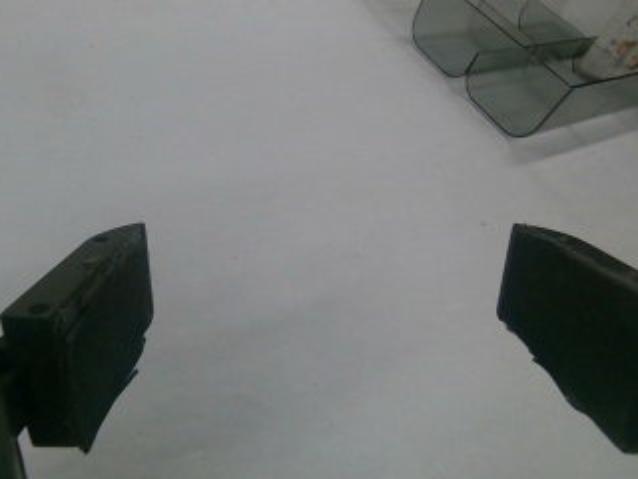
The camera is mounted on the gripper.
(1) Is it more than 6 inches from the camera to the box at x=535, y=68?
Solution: yep
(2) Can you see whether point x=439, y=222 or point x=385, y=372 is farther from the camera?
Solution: point x=439, y=222
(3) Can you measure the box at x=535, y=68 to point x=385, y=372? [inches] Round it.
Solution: 8
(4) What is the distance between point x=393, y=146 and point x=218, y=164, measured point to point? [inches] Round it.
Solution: 4
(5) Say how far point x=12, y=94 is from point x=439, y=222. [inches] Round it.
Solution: 9
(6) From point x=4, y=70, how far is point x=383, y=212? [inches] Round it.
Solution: 8
